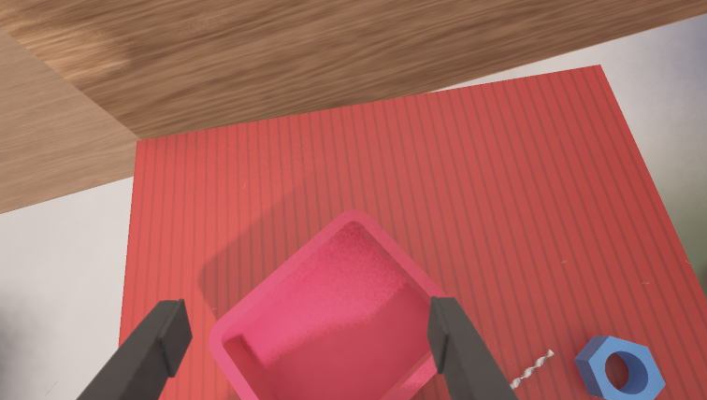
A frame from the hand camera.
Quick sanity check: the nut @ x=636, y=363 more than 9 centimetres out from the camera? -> Yes.
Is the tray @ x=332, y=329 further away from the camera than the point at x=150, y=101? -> No.
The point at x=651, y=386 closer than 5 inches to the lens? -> No.
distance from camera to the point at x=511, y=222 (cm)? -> 25.3 centimetres.
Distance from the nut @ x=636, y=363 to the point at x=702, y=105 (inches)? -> 7.5 inches.
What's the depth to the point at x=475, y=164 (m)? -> 0.269 metres.
